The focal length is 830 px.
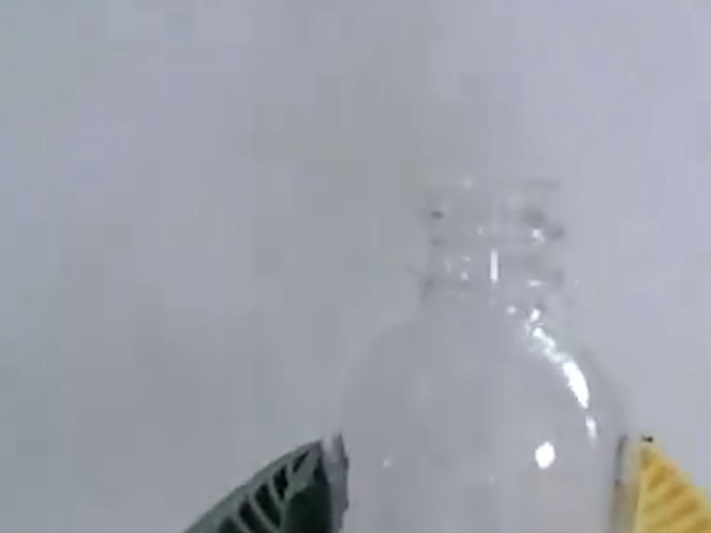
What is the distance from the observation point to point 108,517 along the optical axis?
0.247m

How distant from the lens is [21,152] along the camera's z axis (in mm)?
302

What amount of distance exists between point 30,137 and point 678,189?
0.216 metres

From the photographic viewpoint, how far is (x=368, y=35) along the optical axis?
0.291 m

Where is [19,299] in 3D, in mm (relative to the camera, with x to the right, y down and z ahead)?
(-108, 11, 282)

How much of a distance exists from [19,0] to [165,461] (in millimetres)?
184

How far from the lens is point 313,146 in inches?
10.98

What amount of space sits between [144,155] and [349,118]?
0.070 m

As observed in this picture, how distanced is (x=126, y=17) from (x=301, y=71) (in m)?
0.071

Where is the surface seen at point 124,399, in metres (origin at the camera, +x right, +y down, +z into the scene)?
(-0.070, 0.041, 0.260)

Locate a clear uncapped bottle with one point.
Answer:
[477, 358]

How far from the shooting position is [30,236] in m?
0.289

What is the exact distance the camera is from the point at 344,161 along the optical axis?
27.5 centimetres

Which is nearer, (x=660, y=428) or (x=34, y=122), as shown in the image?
(x=660, y=428)

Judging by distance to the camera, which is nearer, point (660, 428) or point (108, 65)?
point (660, 428)

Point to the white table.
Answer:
(63, 117)

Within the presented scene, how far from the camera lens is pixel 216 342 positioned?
25.9cm

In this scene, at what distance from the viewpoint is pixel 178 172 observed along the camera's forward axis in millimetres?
286
